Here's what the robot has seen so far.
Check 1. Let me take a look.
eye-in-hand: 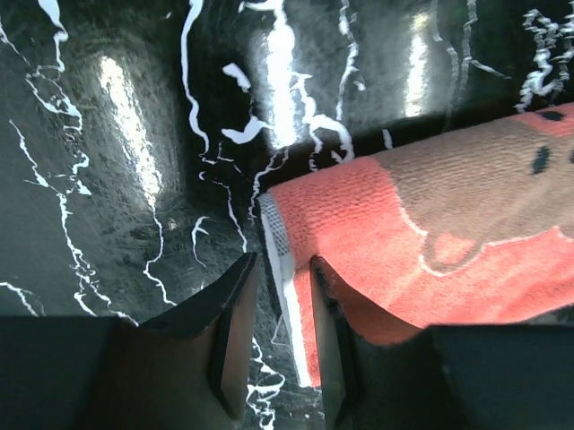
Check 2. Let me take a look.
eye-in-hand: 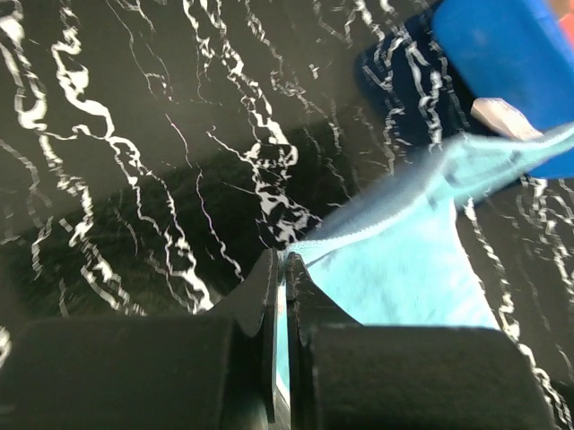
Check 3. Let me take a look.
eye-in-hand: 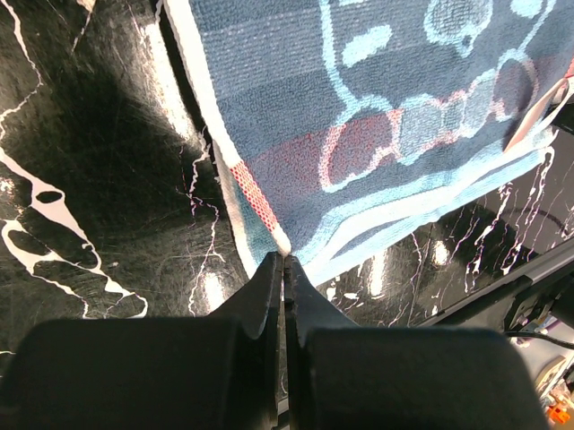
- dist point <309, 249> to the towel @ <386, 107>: 8.0 cm
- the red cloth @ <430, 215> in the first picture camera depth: 15.0 cm
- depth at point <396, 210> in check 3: 20.7 cm
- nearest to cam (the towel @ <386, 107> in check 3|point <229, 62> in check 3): Point <229, 62> in check 3
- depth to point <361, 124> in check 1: 14.6 cm
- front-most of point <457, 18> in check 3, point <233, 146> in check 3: Point <233, 146> in check 3
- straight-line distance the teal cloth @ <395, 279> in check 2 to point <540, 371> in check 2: 25.0 cm
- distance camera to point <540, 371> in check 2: 42.7 cm
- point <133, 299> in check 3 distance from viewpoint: 15.8 cm
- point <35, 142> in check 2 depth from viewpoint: 28.1 cm
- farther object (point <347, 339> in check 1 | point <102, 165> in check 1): Point <102, 165> in check 1
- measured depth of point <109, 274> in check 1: 15.7 cm
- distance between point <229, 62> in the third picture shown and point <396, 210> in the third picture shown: 12.9 cm
